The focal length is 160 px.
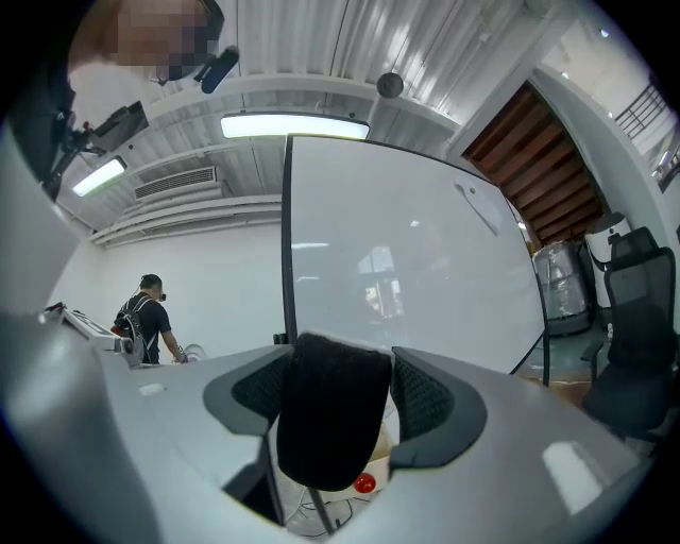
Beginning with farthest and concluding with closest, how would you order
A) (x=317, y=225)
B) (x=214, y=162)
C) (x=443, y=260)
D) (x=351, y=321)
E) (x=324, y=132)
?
(x=214, y=162) > (x=324, y=132) > (x=443, y=260) > (x=317, y=225) > (x=351, y=321)

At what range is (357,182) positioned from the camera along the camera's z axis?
0.404m

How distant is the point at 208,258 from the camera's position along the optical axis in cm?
189.7

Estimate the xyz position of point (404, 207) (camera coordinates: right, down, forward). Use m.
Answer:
(0.175, -0.175, 0.416)

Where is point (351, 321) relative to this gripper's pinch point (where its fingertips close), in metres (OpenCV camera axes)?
(0.025, 0.044, 0.186)

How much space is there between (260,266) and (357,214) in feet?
6.759

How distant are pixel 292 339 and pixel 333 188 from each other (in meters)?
0.353

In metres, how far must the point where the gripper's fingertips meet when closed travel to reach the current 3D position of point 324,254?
0.232

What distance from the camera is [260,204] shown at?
1.895 meters

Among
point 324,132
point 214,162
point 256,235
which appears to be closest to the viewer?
point 324,132

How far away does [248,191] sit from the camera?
1.975 metres

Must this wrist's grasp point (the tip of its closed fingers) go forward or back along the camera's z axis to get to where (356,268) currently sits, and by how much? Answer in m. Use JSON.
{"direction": "forward", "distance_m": 0.221}

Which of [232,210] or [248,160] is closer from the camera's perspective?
[248,160]

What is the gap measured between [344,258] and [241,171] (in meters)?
2.178

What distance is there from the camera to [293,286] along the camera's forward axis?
0.288 meters

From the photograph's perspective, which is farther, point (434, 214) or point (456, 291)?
point (434, 214)

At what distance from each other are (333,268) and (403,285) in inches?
6.29

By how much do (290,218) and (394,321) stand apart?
0.309m

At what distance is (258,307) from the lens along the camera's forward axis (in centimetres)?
190.2

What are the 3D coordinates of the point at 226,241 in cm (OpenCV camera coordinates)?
(-168.6, -41.8, 203.9)

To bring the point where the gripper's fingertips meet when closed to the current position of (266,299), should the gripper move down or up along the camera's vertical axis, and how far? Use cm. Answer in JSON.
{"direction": "down", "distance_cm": 32.5}

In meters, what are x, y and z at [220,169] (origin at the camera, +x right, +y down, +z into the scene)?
(-1.435, -1.193, 1.440)

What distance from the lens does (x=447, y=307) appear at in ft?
1.155

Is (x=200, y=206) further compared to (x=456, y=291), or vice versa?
(x=200, y=206)

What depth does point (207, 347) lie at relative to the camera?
1540mm

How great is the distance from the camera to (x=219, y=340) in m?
1.623

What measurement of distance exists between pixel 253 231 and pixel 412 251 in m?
2.419
